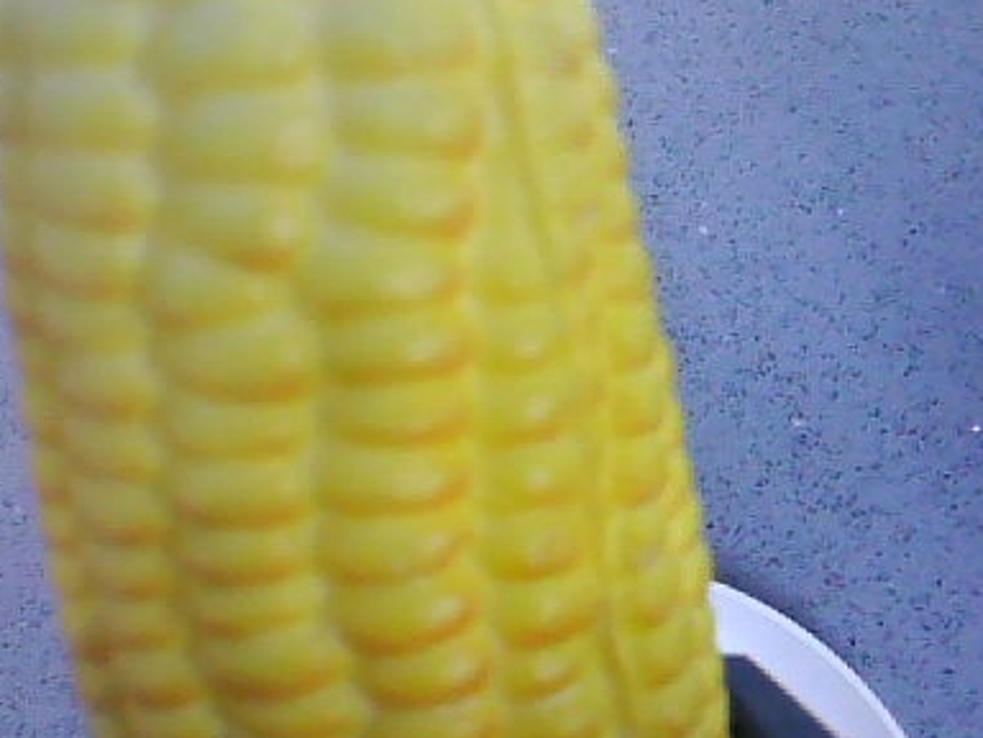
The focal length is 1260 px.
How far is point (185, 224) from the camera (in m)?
0.074
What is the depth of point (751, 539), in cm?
41.2
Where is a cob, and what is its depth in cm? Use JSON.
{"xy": [367, 490], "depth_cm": 7.8}
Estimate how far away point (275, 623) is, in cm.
7.9
